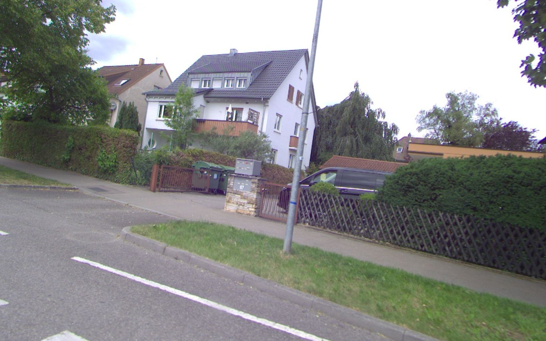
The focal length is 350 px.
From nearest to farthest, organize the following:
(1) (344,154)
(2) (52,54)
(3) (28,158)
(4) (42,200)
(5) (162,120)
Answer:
(4) (42,200)
(2) (52,54)
(3) (28,158)
(5) (162,120)
(1) (344,154)

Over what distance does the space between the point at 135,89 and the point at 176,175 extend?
24.5 m

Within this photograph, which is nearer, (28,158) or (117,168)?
(117,168)

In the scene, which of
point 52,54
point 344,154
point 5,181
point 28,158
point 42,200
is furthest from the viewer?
point 344,154

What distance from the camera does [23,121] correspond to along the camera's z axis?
60.5ft

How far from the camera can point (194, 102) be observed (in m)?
28.2

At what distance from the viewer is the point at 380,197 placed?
8.57 metres

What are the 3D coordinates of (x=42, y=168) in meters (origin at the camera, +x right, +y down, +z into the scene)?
(-10.91, -0.10, 16.05)

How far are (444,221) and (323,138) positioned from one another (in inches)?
1192

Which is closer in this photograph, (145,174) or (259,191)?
(259,191)

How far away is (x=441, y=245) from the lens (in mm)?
7788

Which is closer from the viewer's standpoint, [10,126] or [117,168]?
[117,168]

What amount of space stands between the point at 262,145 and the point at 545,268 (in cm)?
1743

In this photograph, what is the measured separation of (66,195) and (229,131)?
1688cm

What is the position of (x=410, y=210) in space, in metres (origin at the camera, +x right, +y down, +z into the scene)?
(3.05, 0.85, 8.17)

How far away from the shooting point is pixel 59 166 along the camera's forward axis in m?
15.9

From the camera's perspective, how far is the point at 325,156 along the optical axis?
120 ft

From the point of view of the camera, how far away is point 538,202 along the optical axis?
7.01 m

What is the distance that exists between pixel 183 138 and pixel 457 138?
25.1 m

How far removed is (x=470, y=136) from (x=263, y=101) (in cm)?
1864

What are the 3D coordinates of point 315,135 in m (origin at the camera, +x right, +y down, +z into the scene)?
(4.48, -3.68, 38.81)

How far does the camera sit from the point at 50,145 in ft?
53.6

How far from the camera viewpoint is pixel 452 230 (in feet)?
25.4
